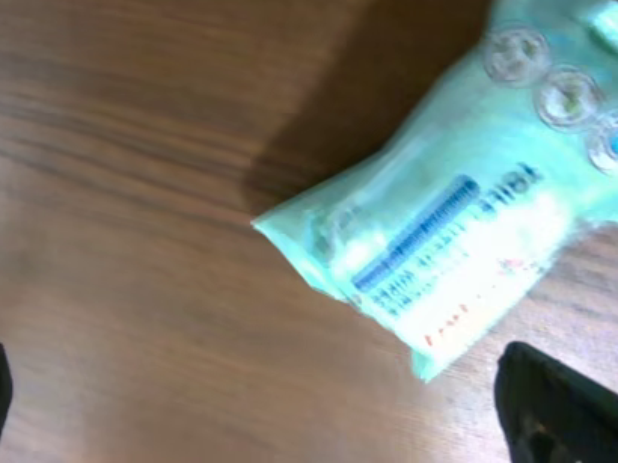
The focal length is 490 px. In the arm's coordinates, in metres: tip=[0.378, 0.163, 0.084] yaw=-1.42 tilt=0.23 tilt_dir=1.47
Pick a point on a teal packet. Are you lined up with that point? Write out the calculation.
Teal packet: at (562, 139)
Going straight down, the gripper lands at: (301, 201)
Offset right in the picture ≈ 0.063 m
Offset up in the picture ≈ 0.037 m
Picture right, in the arm's axes = (cos(yaw), sin(yaw)) = (cos(-1.42), sin(-1.42)) = (0.150, -0.989)
Picture up, in the arm's axes = (-sin(yaw), cos(yaw)) = (0.989, 0.150)
Move = offset right × picture right + offset up × picture up = 0.063 × (0.150, -0.989) + 0.037 × (0.989, 0.150) = (0.046, -0.057) m
Goal = tip + move = (0.378, 0.163) + (0.046, -0.057) = (0.424, 0.106) m
Distance to move = √(0.046² + (-0.057)²) = 0.073 m
Lined up (within 0.02 m)? 0.073 ≥ 0.02, so no
